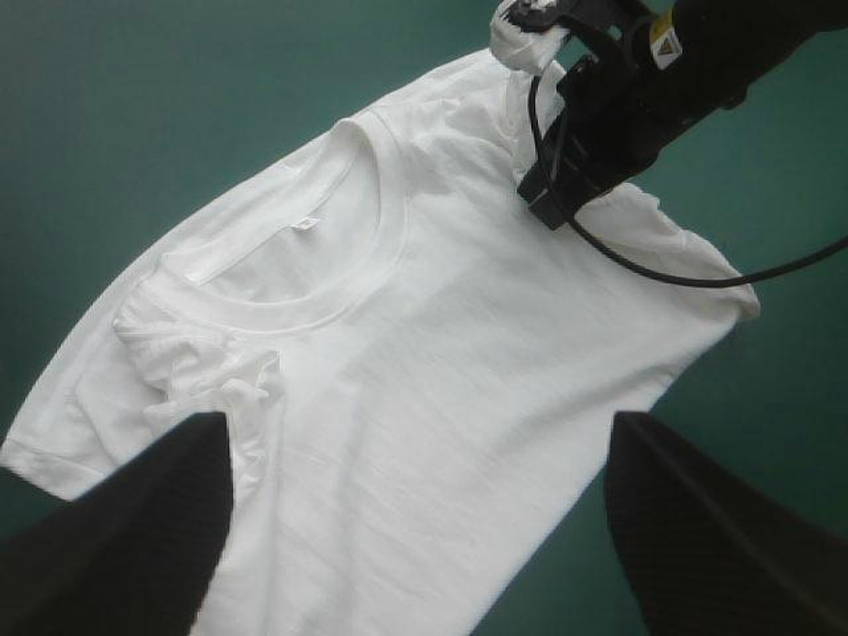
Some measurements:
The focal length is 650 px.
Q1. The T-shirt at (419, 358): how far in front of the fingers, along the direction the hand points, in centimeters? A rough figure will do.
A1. In the gripper's forward direction, the gap from the tips to the T-shirt at (419, 358) measures 28 centimeters.

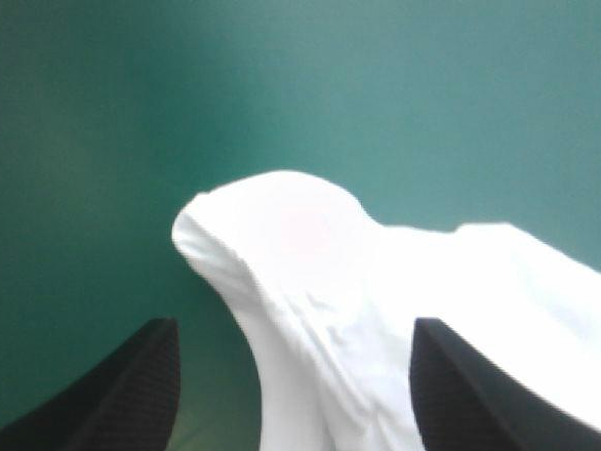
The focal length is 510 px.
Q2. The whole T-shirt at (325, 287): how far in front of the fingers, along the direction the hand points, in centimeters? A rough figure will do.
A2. In the gripper's forward direction, the gap from the tips to the whole T-shirt at (325, 287) measures 8 centimeters.

